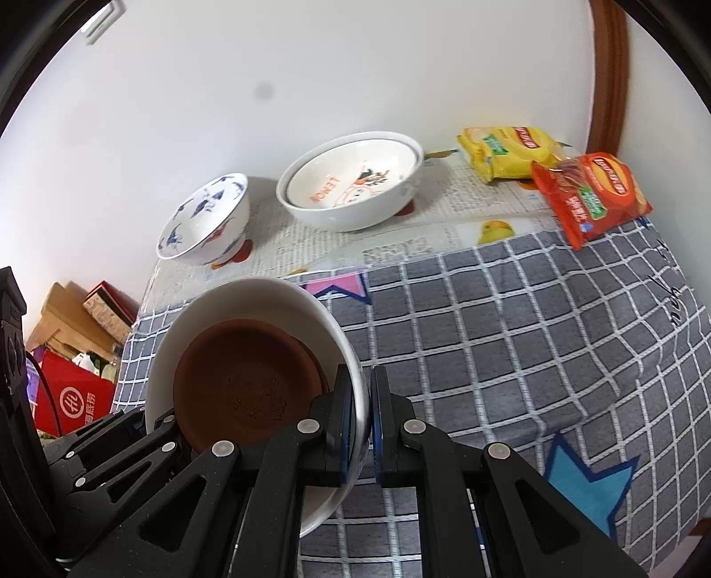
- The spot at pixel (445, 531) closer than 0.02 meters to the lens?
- no
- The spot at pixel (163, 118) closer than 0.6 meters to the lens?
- yes
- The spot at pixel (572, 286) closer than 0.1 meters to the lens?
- no
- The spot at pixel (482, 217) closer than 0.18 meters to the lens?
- no
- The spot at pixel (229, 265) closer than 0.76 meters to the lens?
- yes
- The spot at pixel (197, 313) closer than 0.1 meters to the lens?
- no
